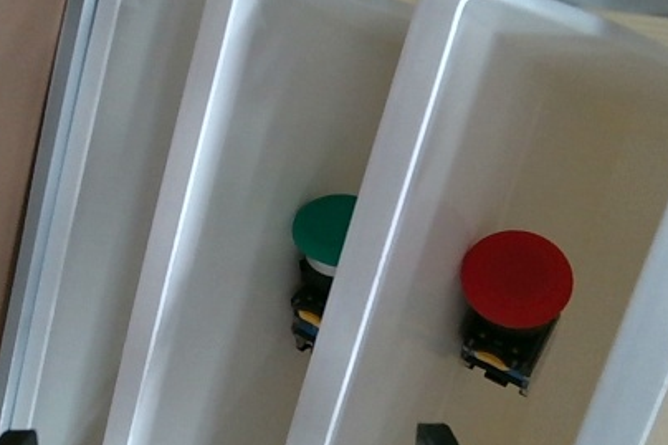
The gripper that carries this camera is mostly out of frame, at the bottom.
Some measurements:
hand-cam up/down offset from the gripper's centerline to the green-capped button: up 4.7 centimeters
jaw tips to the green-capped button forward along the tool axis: 8.7 centimeters
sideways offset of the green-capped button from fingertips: right 3.0 centimeters
